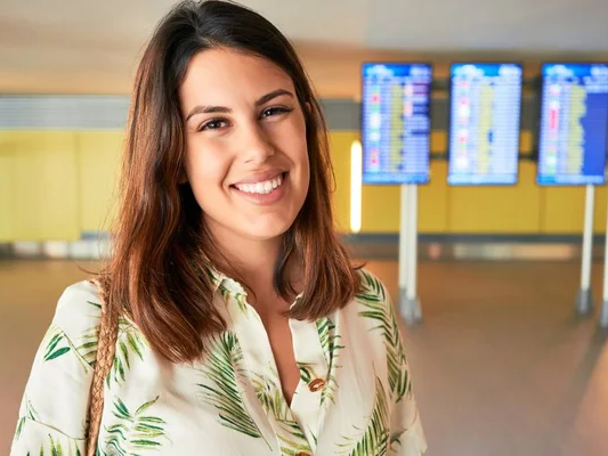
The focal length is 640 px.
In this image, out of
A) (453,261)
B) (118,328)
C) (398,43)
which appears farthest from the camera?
(453,261)

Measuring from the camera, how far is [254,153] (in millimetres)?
1087

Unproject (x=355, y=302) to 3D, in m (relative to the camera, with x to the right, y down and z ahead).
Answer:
(0.11, 0.16, 1.36)

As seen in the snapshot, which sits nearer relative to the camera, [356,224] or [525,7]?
[525,7]

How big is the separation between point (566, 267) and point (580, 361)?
15.3 ft

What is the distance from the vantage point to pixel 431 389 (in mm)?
4001

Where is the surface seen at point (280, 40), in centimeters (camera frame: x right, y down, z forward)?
(-4, -35, 118)

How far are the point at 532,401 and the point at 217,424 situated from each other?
3.23m

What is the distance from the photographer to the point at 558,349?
483 cm

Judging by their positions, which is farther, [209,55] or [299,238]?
[299,238]

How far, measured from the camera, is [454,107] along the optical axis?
18.2ft

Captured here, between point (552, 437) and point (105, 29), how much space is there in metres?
3.88

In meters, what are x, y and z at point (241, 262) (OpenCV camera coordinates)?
(-0.12, 0.07, 1.27)

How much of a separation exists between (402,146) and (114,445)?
477 centimetres

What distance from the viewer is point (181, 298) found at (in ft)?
3.79

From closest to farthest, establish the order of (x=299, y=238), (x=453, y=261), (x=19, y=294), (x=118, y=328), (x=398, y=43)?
(x=118, y=328)
(x=299, y=238)
(x=398, y=43)
(x=19, y=294)
(x=453, y=261)

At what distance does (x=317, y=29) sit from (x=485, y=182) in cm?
217

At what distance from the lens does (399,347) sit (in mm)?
1403

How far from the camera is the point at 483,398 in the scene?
3871 mm

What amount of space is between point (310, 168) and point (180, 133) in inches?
14.6

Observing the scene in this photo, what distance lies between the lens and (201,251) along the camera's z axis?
4.07 feet

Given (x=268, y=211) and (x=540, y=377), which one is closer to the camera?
(x=268, y=211)

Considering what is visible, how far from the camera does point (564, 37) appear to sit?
16.3ft
